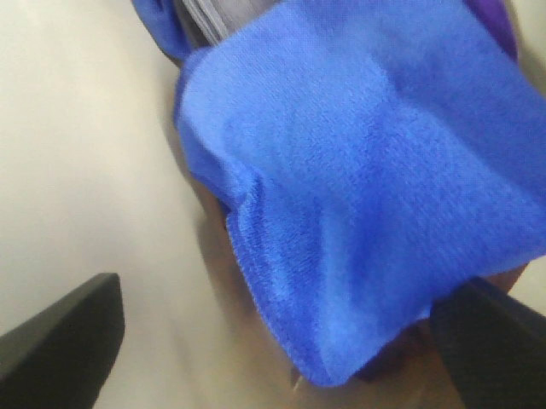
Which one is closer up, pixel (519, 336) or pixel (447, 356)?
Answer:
pixel (519, 336)
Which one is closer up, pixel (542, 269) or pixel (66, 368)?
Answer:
pixel (66, 368)
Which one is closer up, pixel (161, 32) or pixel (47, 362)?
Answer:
pixel (47, 362)
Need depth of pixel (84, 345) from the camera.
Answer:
around 9.8 centimeters
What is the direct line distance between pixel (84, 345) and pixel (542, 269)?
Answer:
around 24.3 centimeters
